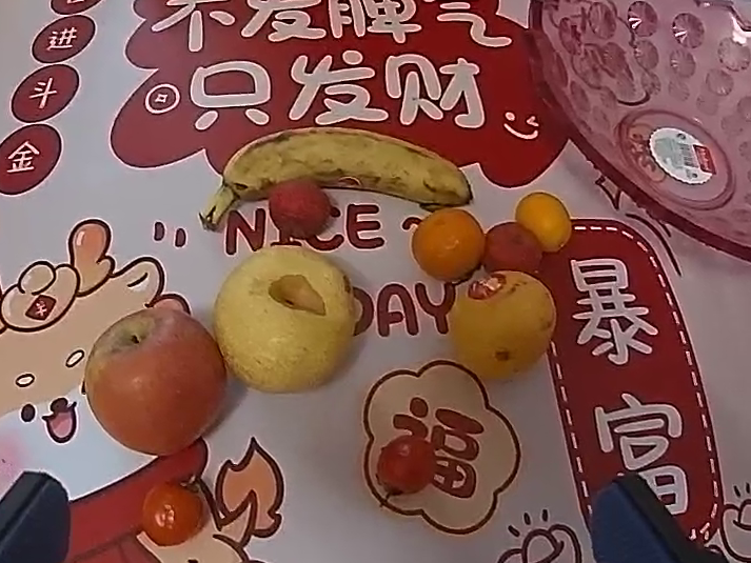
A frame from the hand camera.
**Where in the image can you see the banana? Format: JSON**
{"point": [346, 166]}

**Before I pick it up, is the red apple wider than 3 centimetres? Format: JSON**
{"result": true}

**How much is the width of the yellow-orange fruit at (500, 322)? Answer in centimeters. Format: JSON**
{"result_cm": 5.4}

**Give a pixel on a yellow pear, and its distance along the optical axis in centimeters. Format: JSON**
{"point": [288, 322], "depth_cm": 28.8}

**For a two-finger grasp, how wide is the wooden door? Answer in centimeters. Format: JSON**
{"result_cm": null}

